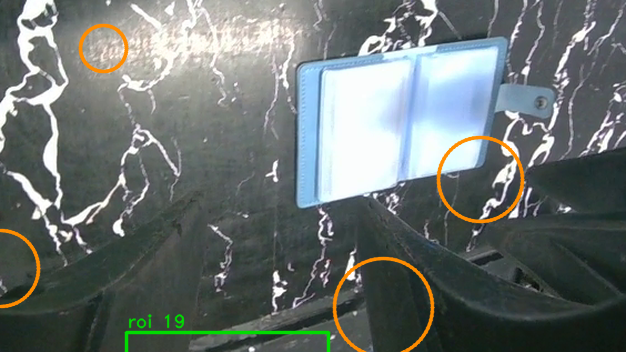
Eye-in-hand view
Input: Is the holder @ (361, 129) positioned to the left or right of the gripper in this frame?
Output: right
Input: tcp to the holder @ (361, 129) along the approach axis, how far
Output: 5.1 inches
